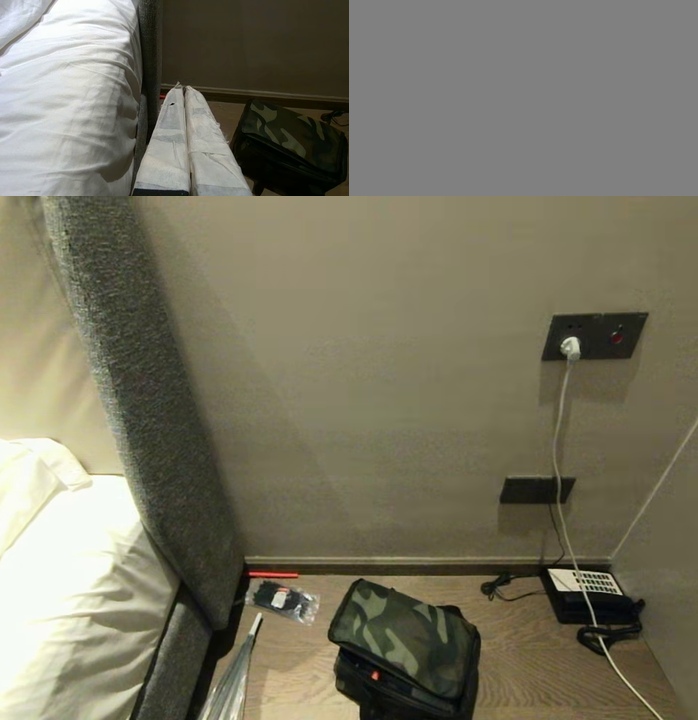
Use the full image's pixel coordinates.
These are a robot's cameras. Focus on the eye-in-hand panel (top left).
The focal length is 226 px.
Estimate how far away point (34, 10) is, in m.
0.390
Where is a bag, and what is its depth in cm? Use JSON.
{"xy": [289, 147], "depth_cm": 70.9}
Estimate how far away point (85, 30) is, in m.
0.392
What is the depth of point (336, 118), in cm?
100.6
